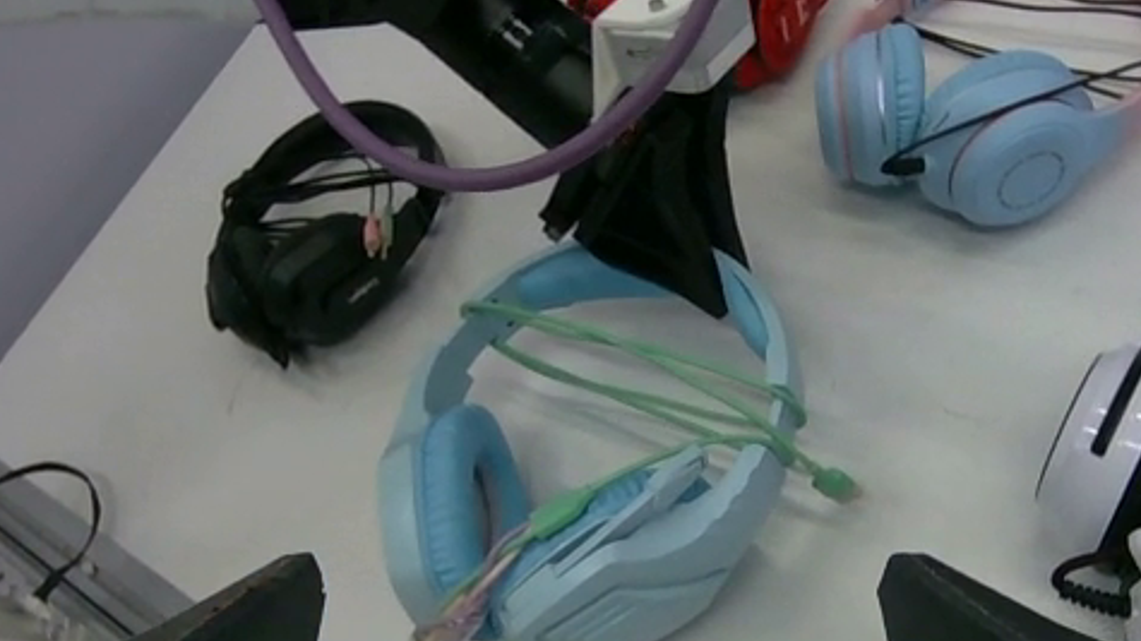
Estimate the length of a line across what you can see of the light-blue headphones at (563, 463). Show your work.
True size ≈ 20.4 cm
Endpoints: (384, 541), (796, 362)
Size in the image = √((796 − 384)² + (541 − 362)²) = 449 px
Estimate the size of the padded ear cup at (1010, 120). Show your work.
True size ≈ 8.0 cm
Endpoints: (1010, 51), (1010, 224)
Size in the image = 224 − 51 = 173 px
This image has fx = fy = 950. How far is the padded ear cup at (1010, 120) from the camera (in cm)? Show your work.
Depth = focal length × true size / size in the image = 950 × 8.0 / 173 = 43.9 cm
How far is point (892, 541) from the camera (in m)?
0.438
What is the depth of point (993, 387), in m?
0.453
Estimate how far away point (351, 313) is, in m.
0.593
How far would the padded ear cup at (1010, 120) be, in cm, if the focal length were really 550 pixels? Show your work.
Depth = focal length × true size / size in the image = 550 × 8.0 / 173 = 25.4 cm
